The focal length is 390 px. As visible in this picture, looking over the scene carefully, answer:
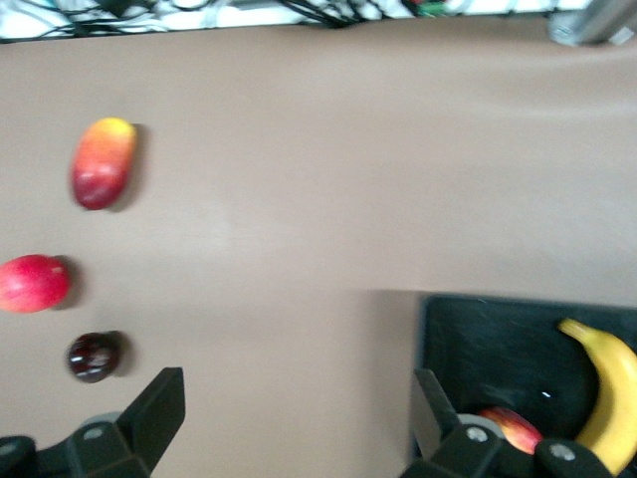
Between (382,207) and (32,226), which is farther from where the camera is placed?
(32,226)

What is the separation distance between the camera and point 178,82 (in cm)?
50.4

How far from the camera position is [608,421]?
39.4cm

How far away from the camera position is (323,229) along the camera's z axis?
18.74 inches

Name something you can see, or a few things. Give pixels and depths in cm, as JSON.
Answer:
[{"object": "box", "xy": [468, 339], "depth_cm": 44.9}]

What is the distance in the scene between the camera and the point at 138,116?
51.2 cm

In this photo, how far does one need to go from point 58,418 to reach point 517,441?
0.579 m

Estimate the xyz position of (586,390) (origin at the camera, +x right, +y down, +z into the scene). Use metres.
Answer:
(0.299, 0.166, 0.431)

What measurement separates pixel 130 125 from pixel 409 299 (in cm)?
42.7

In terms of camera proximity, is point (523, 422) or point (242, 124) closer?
point (523, 422)

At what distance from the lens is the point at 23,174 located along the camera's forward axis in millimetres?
535

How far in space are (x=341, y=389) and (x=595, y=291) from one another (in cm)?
31.4

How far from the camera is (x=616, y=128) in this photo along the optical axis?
0.429 meters

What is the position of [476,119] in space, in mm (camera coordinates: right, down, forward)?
(181, -145, 450)

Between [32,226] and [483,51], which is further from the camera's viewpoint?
[32,226]

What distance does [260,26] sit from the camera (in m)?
0.488

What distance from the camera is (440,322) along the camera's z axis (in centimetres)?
45.4

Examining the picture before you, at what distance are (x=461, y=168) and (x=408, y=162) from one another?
6.2cm
